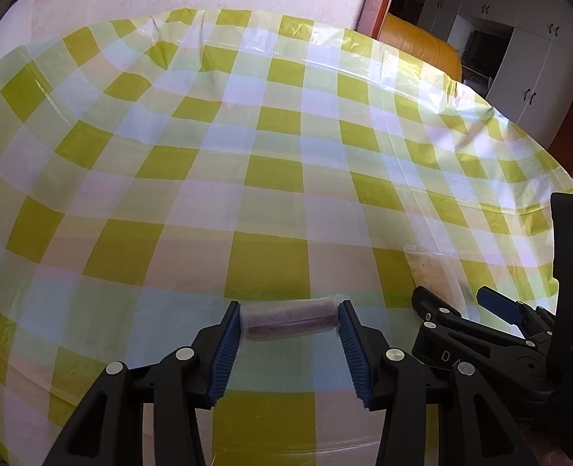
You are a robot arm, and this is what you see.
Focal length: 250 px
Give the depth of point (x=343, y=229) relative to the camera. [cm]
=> Around 20.5 centimeters.
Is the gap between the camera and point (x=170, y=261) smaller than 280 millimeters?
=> yes
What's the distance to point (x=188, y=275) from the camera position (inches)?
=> It's 5.9 inches away.
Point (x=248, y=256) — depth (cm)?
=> That's 16.9 centimeters.
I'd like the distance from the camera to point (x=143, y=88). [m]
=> Its depth is about 0.250 meters.
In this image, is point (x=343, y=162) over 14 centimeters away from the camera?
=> yes
